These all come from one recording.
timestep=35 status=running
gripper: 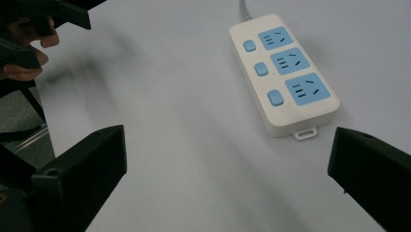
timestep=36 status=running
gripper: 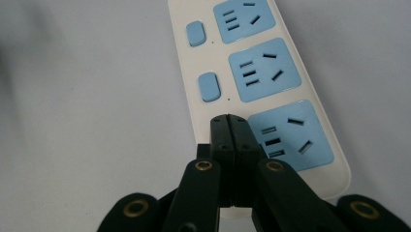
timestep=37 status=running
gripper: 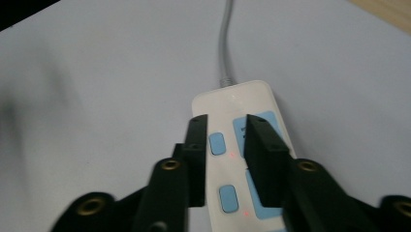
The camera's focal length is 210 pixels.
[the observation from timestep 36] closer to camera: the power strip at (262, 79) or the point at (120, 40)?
power strip at (262, 79)
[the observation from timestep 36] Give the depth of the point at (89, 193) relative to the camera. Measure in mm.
165
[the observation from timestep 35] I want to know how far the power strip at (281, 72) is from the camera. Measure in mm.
230
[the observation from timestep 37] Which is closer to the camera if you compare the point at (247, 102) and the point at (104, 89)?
point at (247, 102)
